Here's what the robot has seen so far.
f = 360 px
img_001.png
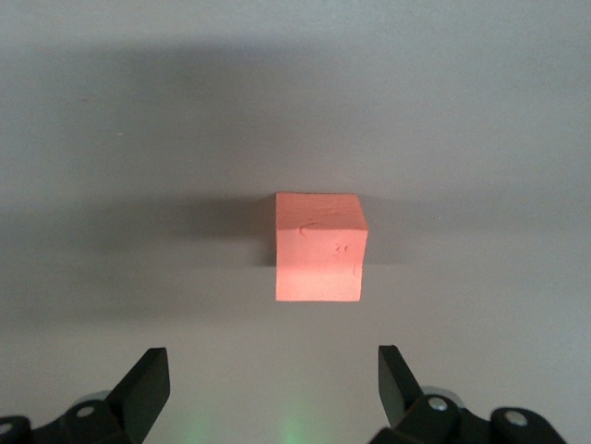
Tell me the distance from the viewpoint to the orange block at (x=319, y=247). 24.3 centimeters
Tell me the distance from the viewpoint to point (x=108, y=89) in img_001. 24.1 centimeters
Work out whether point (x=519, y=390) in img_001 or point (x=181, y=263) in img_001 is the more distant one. point (x=519, y=390) in img_001
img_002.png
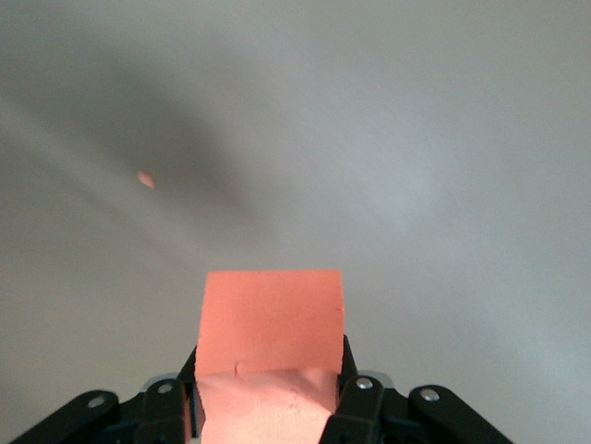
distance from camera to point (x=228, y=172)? 34.6 centimeters
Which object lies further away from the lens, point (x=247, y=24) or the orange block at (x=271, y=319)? point (x=247, y=24)
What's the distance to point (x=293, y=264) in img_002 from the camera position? 37.9 centimeters
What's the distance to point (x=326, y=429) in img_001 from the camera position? 44.4 centimeters
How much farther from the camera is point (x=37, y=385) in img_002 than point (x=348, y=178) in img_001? 13.8 centimeters
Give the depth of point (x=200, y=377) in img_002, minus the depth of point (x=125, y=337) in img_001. -23.3 centimeters
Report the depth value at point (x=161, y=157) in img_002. 33.9 centimeters
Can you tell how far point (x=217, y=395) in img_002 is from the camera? 13.5 centimeters
